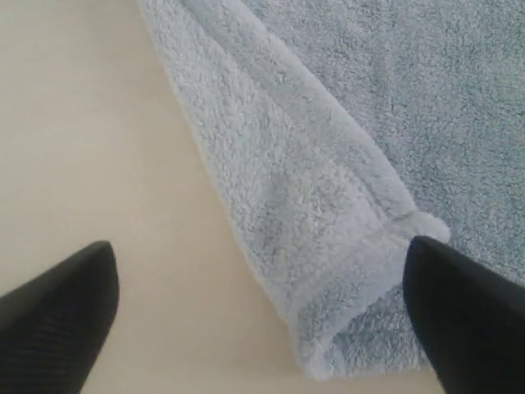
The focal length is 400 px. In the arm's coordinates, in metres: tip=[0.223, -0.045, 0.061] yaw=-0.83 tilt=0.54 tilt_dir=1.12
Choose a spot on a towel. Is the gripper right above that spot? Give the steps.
Towel: pixel (325, 217)
Where the gripper would land: (298, 267)
Offset right in the image ≈ 0.013 m
Offset up in the image ≈ 0.023 m
Image right, in the arm's axes = (cos(yaw), sin(yaw)) = (cos(-0.83), sin(-0.83)) = (0.675, -0.738)
Image up, in the arm's axes = (-sin(yaw), cos(yaw)) = (0.738, 0.675)
Move = offset right * image right + offset up * image up = 0.013 * (0.675, -0.738) + 0.023 * (0.738, 0.675) = (0.026, 0.006) m
New position = tip + move = (0.223, -0.045) + (0.026, 0.006) = (0.249, -0.039) m
Distance to move = sqrt(0.026^2 + 0.006^2) = 0.027 m
Lined up (within 0.02 m)? 0.027 >= 0.02, so no
